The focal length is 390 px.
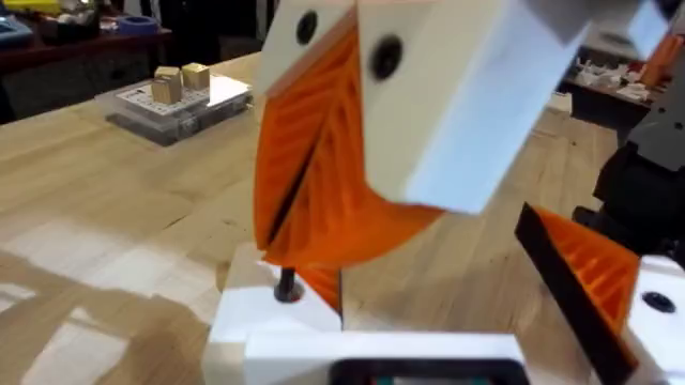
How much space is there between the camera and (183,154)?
0.517m

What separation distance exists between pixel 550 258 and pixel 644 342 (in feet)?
0.117

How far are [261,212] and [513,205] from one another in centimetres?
45.1

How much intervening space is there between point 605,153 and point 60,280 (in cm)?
82.6

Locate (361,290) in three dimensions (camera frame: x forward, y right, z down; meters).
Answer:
(0.366, 0.021, 0.088)

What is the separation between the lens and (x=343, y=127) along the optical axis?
0.125 meters

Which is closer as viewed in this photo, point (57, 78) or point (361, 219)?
point (361, 219)

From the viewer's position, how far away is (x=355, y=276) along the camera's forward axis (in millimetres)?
380

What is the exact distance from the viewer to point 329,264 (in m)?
0.120

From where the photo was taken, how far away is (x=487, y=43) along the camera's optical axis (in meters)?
0.082

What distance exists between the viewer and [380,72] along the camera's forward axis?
103 mm

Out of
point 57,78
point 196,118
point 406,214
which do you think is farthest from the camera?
point 57,78

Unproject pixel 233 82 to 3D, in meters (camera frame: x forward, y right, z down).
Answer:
(0.660, -0.179, -0.193)

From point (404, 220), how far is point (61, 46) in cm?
127.0

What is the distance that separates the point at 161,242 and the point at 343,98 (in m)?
0.319

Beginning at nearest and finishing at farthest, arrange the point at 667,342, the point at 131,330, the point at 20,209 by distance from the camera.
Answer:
the point at 667,342
the point at 131,330
the point at 20,209

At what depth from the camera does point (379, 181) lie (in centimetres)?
9.9

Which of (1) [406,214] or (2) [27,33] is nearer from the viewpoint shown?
(1) [406,214]

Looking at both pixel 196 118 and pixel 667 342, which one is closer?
pixel 667 342

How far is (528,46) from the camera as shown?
0.086 metres

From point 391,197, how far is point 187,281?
0.301 metres

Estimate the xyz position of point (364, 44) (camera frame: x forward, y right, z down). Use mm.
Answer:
(109, 7, -43)

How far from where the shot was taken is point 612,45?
92mm
